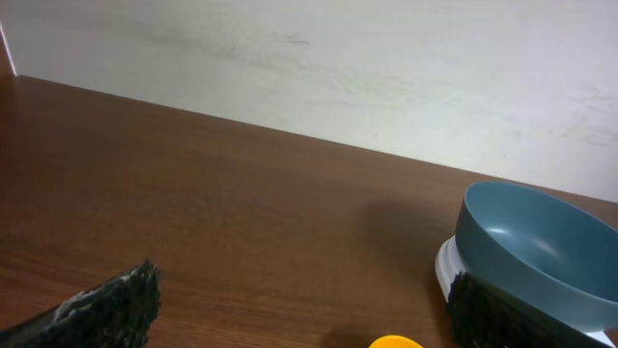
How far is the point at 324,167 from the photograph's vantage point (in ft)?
1.739

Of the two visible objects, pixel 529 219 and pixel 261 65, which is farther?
pixel 261 65

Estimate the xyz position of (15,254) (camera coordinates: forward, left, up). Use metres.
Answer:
(0.271, 0.256, -0.070)

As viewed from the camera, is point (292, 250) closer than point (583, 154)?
Yes

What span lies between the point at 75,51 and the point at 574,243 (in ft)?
2.654

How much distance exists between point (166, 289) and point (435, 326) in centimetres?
25.3

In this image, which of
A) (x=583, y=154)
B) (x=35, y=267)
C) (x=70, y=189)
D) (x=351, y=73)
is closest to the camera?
(x=35, y=267)

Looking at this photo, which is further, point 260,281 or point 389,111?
point 389,111

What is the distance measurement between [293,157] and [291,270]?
0.819ft

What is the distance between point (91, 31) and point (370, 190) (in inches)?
21.95

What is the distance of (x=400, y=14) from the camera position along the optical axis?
1.675 feet

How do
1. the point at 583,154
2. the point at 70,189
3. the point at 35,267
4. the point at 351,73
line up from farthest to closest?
1. the point at 583,154
2. the point at 351,73
3. the point at 70,189
4. the point at 35,267

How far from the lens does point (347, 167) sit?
0.547m

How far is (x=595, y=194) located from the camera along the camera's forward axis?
65.9cm

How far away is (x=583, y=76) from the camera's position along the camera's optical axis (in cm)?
54.3

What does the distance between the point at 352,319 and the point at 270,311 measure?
0.076 metres

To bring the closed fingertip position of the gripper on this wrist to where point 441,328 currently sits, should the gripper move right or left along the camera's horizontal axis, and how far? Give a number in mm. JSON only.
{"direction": "right", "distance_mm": 128}

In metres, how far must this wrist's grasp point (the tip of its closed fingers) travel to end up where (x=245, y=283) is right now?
0.221

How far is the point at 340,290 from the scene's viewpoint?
0.314 m

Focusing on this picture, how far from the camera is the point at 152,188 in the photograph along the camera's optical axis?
387mm

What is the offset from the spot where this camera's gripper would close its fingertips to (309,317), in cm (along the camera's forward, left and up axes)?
(18.5, 0.0, -9.4)

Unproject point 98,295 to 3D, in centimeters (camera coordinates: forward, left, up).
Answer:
(7.2, 4.9, -2.8)

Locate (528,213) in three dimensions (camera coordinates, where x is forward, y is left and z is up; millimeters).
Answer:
(367, -258, -45)

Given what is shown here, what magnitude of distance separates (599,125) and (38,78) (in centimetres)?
106.8

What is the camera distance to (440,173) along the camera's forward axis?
0.611 metres

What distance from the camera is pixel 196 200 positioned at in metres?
0.385

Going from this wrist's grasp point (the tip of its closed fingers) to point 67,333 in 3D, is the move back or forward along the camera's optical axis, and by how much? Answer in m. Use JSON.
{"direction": "back", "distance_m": 0.035}
